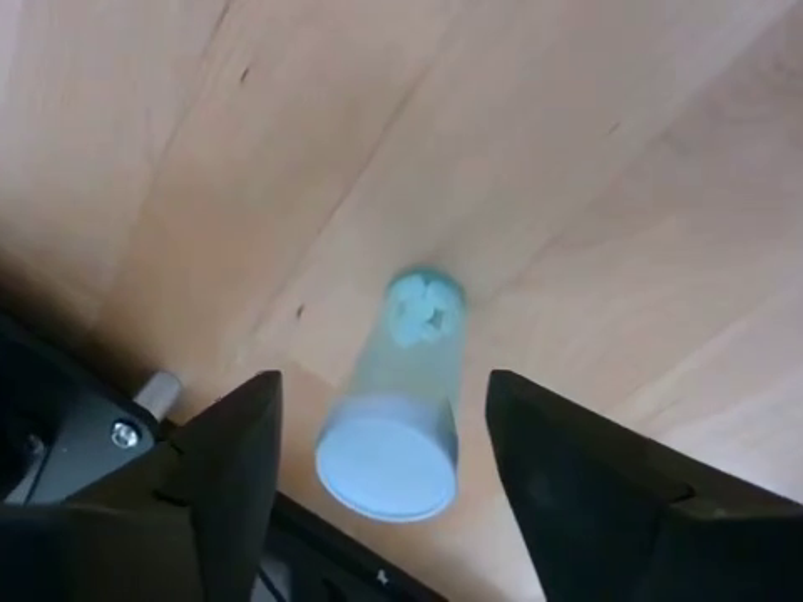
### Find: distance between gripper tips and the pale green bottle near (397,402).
0.9 centimeters.

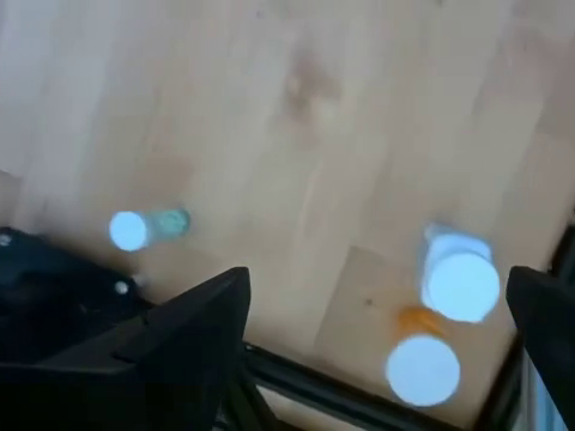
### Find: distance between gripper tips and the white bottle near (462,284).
12.1 centimeters.

